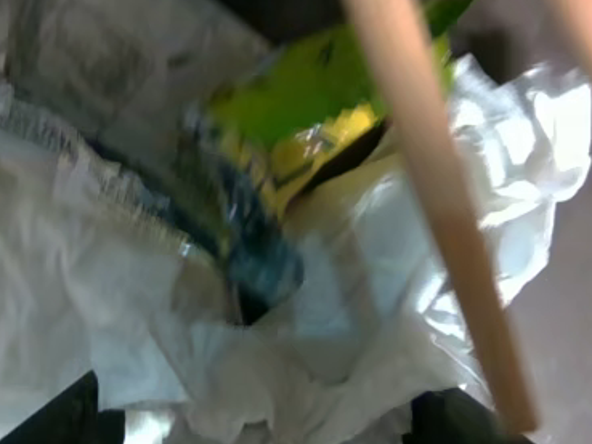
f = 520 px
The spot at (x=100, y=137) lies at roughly 8.7 cm from the camera.
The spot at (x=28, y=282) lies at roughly 8.2 cm from the camera.
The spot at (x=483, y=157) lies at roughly 9.2 cm from the camera.
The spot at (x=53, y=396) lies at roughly 8.5 cm from the camera.
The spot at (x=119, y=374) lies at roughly 8.5 cm from the camera.
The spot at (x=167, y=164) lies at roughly 8.7 cm from the camera.
